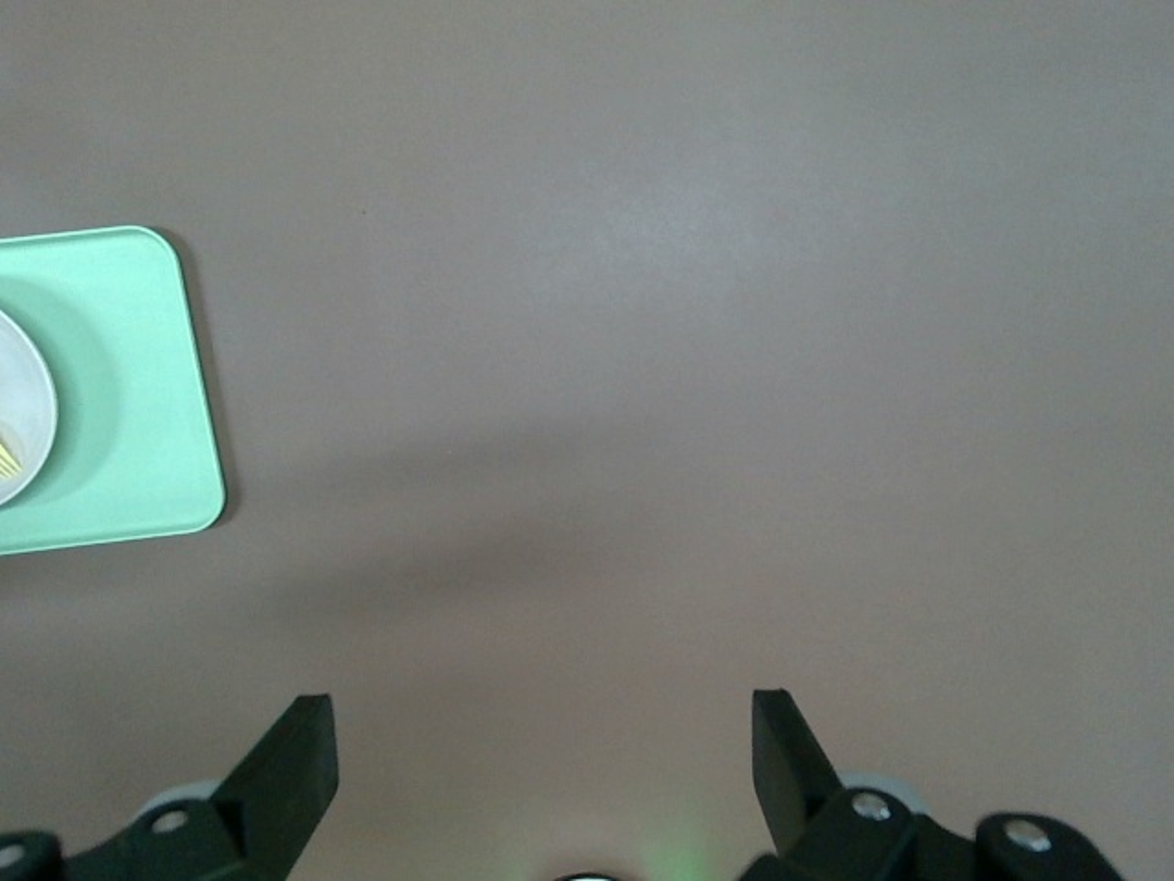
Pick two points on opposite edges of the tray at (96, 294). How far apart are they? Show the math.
Actual size ≈ 26.9 cm
Edges: (81, 231), (114, 539)
Apparent size = √((114 - 81)² + (539 - 231)²) = 310 px
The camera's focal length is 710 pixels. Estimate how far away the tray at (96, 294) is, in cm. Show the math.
Distance from the camera = focal length × actual size / apparent size = 710 × 26.9 / 310 = 61.6 cm
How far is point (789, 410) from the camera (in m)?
0.63
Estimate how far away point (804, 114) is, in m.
0.59
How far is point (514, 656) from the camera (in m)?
0.67
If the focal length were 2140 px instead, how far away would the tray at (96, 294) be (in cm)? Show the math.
Distance from the camera = focal length × actual size / apparent size = 2140 × 26.9 / 310 = 185.7 cm
